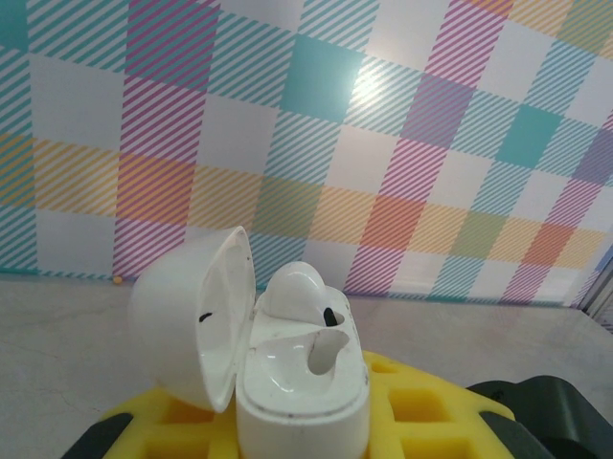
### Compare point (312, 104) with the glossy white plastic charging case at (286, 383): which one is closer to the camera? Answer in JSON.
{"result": "glossy white plastic charging case at (286, 383)"}

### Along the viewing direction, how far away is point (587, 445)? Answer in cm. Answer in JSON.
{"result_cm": 12.4}

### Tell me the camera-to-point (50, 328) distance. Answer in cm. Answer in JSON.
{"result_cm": 39.7}

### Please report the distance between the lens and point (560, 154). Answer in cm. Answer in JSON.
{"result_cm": 61.1}

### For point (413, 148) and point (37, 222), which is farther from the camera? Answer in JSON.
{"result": "point (413, 148)"}

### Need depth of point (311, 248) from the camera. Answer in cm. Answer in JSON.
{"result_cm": 57.4}

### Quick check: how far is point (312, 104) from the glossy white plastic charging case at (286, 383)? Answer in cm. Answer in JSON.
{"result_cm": 45.4}

